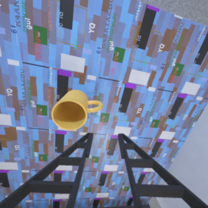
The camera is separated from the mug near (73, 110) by 270 mm.
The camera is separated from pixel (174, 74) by 273 mm.
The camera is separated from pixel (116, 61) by 241 mm.
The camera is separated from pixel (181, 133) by 361 mm.
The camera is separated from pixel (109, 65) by 242 mm.
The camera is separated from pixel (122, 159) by 371 mm.
